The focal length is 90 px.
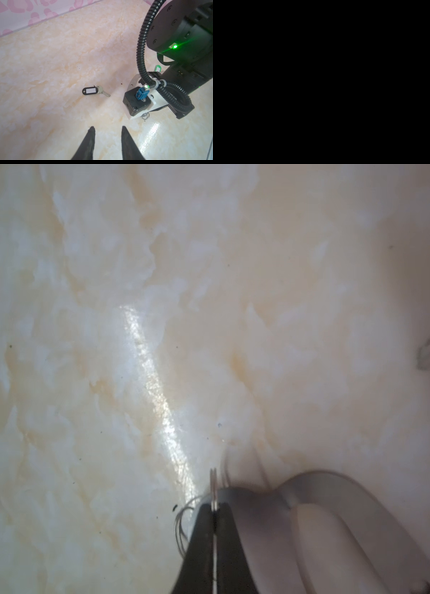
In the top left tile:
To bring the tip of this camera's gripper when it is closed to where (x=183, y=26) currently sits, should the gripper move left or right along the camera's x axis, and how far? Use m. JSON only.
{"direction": "right", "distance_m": 0.082}

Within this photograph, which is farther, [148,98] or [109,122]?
[109,122]

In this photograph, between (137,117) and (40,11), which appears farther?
(40,11)

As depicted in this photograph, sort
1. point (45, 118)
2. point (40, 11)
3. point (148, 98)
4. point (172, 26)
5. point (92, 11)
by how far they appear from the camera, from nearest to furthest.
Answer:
point (172, 26) → point (148, 98) → point (45, 118) → point (40, 11) → point (92, 11)

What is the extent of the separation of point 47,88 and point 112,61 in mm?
227

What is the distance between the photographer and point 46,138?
21.9cm

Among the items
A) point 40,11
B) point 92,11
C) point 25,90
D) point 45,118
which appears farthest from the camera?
point 92,11

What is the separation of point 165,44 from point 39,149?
0.312m

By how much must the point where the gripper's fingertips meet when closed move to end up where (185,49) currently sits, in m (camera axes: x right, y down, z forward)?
(0.099, -0.087, 0.017)

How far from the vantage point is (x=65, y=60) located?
31.7cm

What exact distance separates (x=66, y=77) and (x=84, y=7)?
379mm

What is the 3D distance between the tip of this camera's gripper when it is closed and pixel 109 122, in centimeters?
16.8

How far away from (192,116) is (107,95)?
0.944 ft

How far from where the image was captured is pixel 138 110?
0.129 meters

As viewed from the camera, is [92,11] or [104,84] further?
[92,11]

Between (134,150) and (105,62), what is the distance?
29.2 centimetres

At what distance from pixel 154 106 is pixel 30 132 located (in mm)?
284

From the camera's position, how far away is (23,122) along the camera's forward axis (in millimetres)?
226

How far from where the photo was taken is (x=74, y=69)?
0.306 meters

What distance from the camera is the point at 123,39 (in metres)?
0.399

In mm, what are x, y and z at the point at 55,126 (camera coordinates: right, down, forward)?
(-129, 112, 231)

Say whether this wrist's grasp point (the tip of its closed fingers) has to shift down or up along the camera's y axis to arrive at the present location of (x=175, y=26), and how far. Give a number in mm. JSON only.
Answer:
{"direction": "up", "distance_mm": 106}

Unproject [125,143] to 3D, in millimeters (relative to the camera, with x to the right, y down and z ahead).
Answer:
(15, 47, 72)

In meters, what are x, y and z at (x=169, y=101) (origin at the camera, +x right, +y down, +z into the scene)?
(0.087, 0.028, 0.122)

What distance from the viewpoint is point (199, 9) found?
0.283 feet

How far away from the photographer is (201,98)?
32.5cm

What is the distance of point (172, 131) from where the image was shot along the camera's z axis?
0.864 ft
